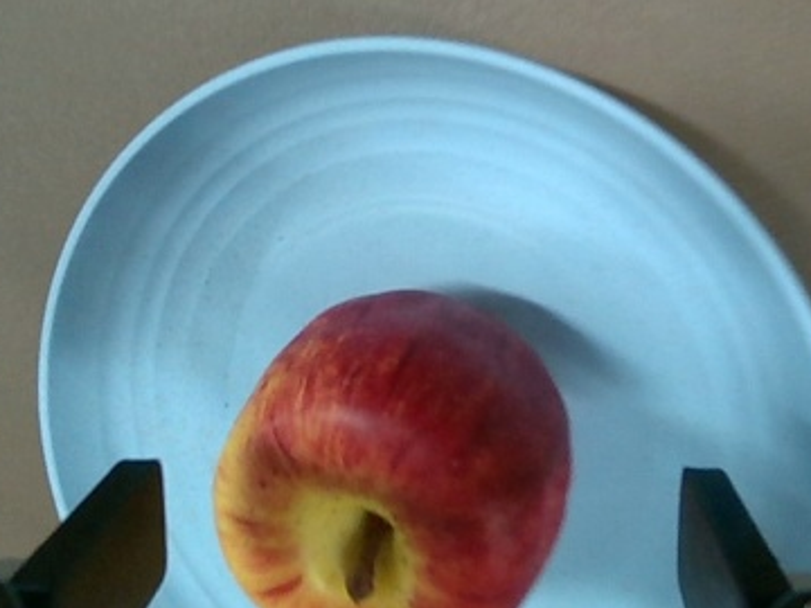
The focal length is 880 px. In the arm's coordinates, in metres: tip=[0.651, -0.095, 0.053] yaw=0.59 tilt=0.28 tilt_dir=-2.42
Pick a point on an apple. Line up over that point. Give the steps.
Apple: pixel (393, 471)
Where the gripper would land: (423, 517)
Error right in the image: about -0.002 m
Error up in the image: about 0.012 m
Image right, in the arm's axes = (cos(yaw), sin(yaw)) = (cos(0.59), sin(0.59)) = (0.831, 0.556)
Image up, in the arm's axes = (-sin(yaw), cos(yaw)) = (-0.556, 0.831)
Move = error right * image right + error up * image up = -0.002 * (0.831, 0.556) + 0.012 * (-0.556, 0.831) = (-0.008, 0.009) m
Target = tip + move = (0.651, -0.095) + (-0.008, 0.009) = (0.643, -0.086) m
Length of the move = sqrt((-0.008)^2 + 0.009^2) = 0.012 m
Already lined up (within 0.02 m)? 0.012 < 0.02, so yes
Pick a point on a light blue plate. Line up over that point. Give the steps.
Light blue plate: pixel (343, 167)
Where the gripper would land: (423, 517)
Error right in the image: about -0.035 m
Error up in the image: about 0.061 m
Image right, in the arm's axes = (cos(yaw), sin(yaw)) = (cos(0.59), sin(0.59)) = (0.831, 0.556)
Image up, in the arm's axes = (-sin(yaw), cos(yaw)) = (-0.556, 0.831)
Move = error right * image right + error up * image up = -0.035 * (0.831, 0.556) + 0.061 * (-0.556, 0.831) = (-0.063, 0.031) m
Target = tip + move = (0.651, -0.095) + (-0.063, 0.031) = (0.588, -0.064) m
Length of the move = sqrt((-0.063)^2 + 0.031^2) = 0.070 m
Already lined up (within 0.02 m)? 0.070 >= 0.02, so no
